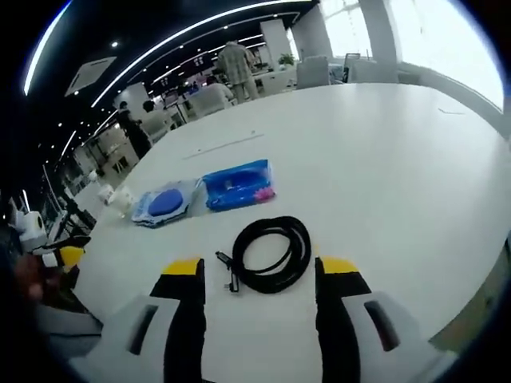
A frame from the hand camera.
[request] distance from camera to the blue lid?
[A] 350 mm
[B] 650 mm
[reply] A
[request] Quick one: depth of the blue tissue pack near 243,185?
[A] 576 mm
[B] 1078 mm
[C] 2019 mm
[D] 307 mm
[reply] D
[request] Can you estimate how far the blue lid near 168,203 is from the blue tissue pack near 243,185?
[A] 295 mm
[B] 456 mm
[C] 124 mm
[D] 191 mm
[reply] D
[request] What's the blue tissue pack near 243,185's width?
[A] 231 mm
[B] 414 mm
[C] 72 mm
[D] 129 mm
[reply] C
